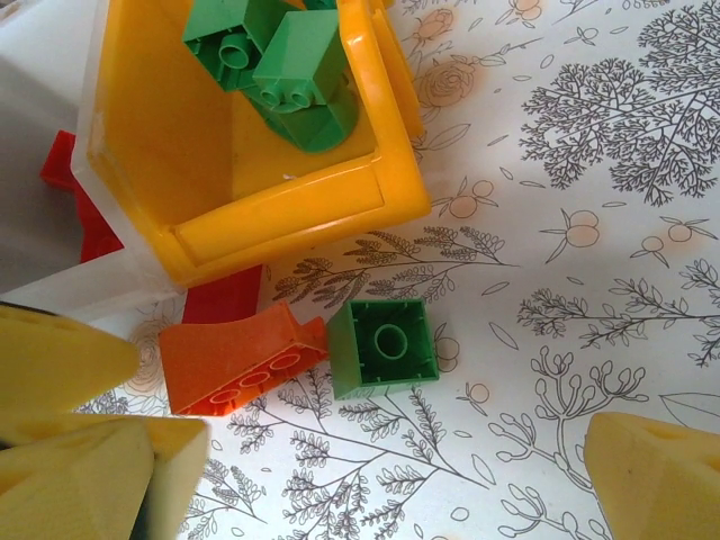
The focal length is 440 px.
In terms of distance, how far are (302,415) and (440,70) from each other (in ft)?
0.572

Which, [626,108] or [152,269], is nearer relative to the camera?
[626,108]

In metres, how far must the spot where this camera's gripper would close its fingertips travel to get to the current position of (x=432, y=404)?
0.079

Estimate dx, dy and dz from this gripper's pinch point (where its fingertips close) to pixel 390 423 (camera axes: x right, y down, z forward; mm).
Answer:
(10, 24, 77)

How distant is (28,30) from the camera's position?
0.833 ft

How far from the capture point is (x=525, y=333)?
161 millimetres

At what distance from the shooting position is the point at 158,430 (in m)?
0.116

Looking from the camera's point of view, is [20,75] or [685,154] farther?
[20,75]

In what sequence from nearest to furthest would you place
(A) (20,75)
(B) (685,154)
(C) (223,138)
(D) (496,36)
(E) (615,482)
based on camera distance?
(E) (615,482) < (B) (685,154) < (D) (496,36) < (C) (223,138) < (A) (20,75)

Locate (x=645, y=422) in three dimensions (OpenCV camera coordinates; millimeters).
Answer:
(54, 29, 84)

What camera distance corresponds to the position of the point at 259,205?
175mm

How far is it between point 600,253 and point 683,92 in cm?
7.1

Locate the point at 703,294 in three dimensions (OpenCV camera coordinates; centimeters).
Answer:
(11.2, 0.8, 14.2)

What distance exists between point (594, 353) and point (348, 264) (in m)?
0.105

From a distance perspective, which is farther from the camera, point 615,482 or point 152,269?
point 152,269

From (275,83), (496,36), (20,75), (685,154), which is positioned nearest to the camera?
(685,154)

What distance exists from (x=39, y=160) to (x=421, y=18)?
0.245m

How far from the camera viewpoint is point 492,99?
197mm

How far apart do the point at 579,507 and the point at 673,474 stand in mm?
84

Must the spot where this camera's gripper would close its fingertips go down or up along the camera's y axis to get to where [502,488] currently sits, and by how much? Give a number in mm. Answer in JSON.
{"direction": "down", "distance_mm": 39}

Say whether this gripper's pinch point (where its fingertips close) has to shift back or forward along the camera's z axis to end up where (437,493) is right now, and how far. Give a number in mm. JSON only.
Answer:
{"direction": "forward", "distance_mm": 63}

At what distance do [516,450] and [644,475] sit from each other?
0.259 ft

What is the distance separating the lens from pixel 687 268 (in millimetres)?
146

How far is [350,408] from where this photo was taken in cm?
17.9

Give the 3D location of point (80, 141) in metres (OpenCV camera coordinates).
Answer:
(-0.116, -0.053, 0.179)

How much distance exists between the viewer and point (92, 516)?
0.246 feet

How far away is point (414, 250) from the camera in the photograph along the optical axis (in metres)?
0.190
